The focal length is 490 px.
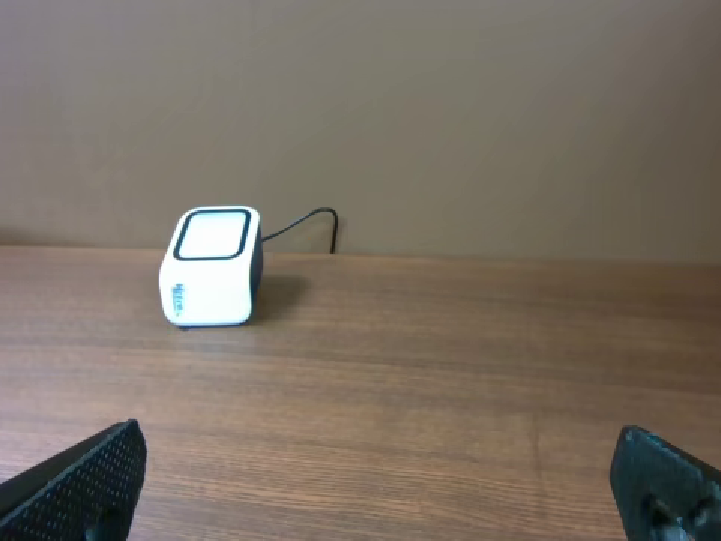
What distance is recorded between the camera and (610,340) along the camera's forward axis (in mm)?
445

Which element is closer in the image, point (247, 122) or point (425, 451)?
point (425, 451)

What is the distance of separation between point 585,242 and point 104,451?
607 millimetres

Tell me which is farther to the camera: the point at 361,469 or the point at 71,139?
the point at 71,139

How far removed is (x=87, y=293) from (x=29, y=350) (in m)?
0.114

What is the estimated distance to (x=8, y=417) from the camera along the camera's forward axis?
1.268 feet

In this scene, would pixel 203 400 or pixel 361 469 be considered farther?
pixel 203 400

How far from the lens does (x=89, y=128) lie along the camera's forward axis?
62.8cm

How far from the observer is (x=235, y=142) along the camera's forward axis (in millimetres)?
606

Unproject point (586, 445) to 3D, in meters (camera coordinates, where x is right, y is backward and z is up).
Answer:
(0.158, -0.333, -0.122)

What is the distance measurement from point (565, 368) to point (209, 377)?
305mm

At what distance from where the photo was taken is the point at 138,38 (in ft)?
1.863

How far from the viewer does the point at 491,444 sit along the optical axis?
0.339 meters

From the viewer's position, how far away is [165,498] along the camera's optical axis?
1.018 feet

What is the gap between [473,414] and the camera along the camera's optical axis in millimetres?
366

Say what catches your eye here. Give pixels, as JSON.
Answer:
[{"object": "thin dark cable", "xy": [337, 232]}]

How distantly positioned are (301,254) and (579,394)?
15.35 inches

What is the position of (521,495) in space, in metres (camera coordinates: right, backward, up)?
(0.101, -0.299, -0.140)
